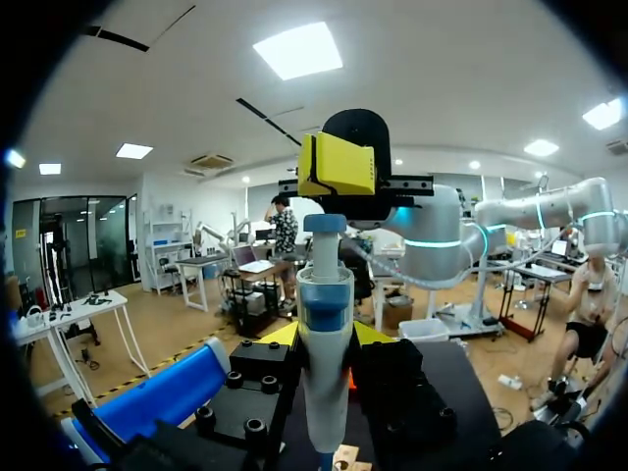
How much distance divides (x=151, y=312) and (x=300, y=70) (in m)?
3.74

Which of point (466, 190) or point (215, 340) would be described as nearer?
point (215, 340)

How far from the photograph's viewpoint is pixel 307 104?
2048 mm

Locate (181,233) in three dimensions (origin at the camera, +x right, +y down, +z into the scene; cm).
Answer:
(-335.6, -28.7, 405.2)

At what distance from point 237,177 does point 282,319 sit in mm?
3808

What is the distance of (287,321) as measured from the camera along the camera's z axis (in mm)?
2502

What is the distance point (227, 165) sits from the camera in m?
3.89

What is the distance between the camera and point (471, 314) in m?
1.91

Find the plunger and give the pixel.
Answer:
[324, 224]

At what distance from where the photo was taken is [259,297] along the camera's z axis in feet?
8.43

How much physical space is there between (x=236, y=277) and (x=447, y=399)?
1.93 metres

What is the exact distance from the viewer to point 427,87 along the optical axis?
152.0cm

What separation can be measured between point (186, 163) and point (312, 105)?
2915 millimetres

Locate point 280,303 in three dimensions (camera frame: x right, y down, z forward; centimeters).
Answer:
(-62.9, 83.7, 285.9)

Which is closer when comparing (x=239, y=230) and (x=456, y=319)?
(x=456, y=319)

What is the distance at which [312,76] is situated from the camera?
149.5cm

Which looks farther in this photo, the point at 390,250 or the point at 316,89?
the point at 390,250

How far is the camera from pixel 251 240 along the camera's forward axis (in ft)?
10.53
